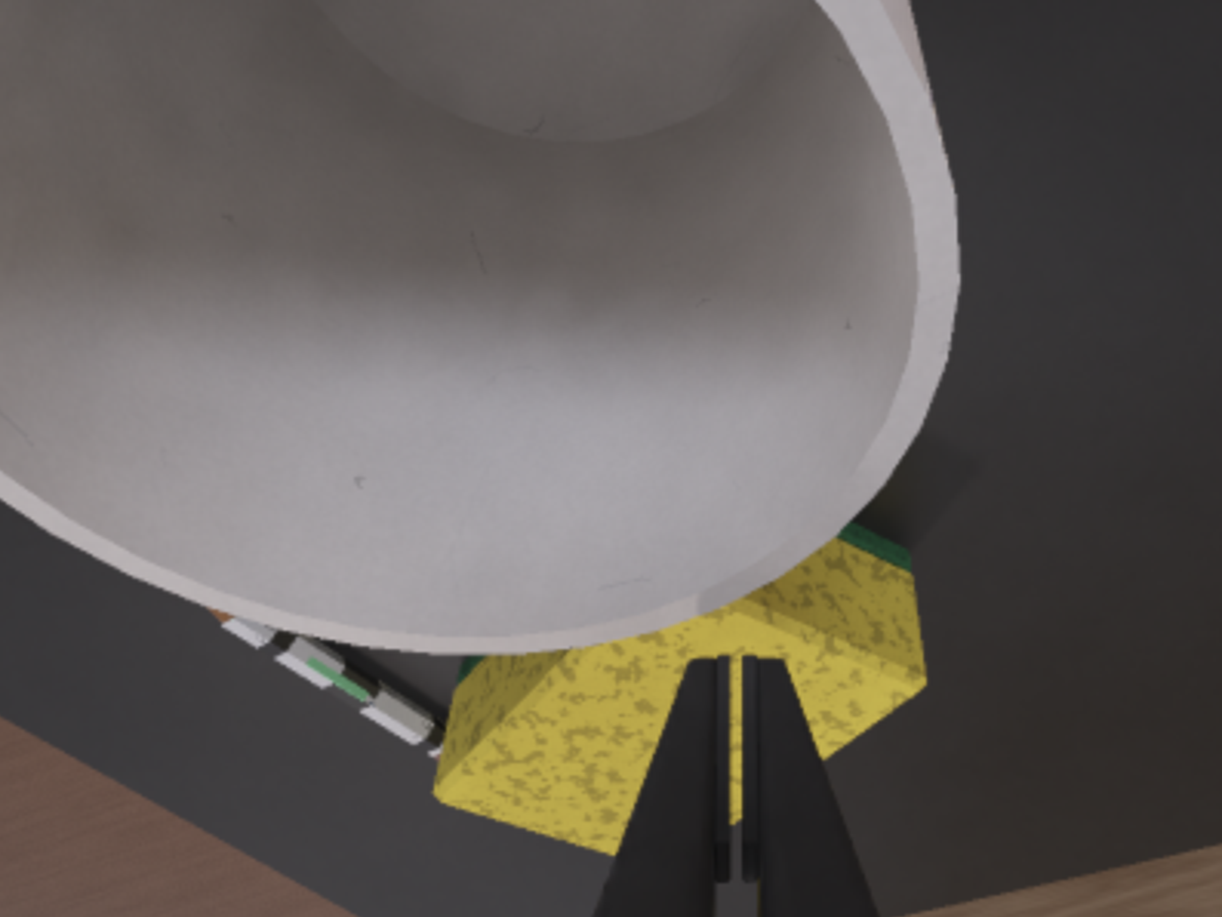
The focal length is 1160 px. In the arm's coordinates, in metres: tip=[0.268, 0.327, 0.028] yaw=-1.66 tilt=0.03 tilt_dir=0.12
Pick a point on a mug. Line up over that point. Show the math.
Mug: at (370, 143)
Spot straight below the gripper: (741, 158)
Offset right in the picture ≈ -0.052 m
Offset up in the picture ≈ 0.014 m
Picture right, in the arm's axes = (cos(yaw), sin(yaw)) = (cos(-1.66), sin(-1.66)) = (-0.089, -0.996)
Picture up, in the arm's axes = (-sin(yaw), cos(yaw)) = (0.996, -0.089)
Move = offset right × picture right + offset up × picture up = -0.052 × (-0.089, -0.996) + 0.014 × (0.996, -0.089) = (0.019, 0.051) m
New position = tip + move = (0.268, 0.327) + (0.019, 0.051) = (0.287, 0.378) m
Length of the move = √(0.019² + 0.051²) = 0.054 m
Lined up to begin with (within 0.02 m)? 0.054 ≥ 0.02, so no
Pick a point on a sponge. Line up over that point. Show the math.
Sponge: at (611, 703)
Spot straight below the gripper: (741, 158)
Offset right in the picture ≈ -0.026 m
Offset up in the picture ≈ -0.105 m
Picture right, in the arm's axes = (cos(yaw), sin(yaw)) = (cos(-1.66), sin(-1.66)) = (-0.089, -0.996)
Picture up, in the arm's axes = (-sin(yaw), cos(yaw)) = (0.996, -0.089)
Move = offset right × picture right + offset up × picture up = -0.026 × (-0.089, -0.996) + (-0.105) × (0.996, -0.089) = (-0.102, 0.035) m
New position = tip + move = (0.268, 0.327) + (-0.102, 0.035) = (0.166, 0.362) m
Length of the move = √((-0.102)² + 0.035²) = 0.108 m
Lined up to begin with (within 0.02 m)? 0.108 ≥ 0.02, so no
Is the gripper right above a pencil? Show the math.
Pencil: at (343, 681)
Spot straight below the gripper: (741, 158)
Offset right in the picture ≈ -0.097 m
Offset up in the picture ≈ -0.141 m
Picture right, in the arm's axes = (cos(yaw), sin(yaw)) = (cos(-1.66), sin(-1.66)) = (-0.089, -0.996)
Picture up, in the arm's axes = (-sin(yaw), cos(yaw)) = (0.996, -0.089)
Move = offset right × picture right + offset up × picture up = -0.097 × (-0.089, -0.996) + (-0.141) × (0.996, -0.089) = (-0.132, 0.109) m
New position = tip + move = (0.268, 0.327) + (-0.132, 0.109) = (0.136, 0.436) m
Length of the move = √((-0.132)² + 0.109²) = 0.171 m
Lined up (within 0.02 m)? 0.171 ≥ 0.02, so no
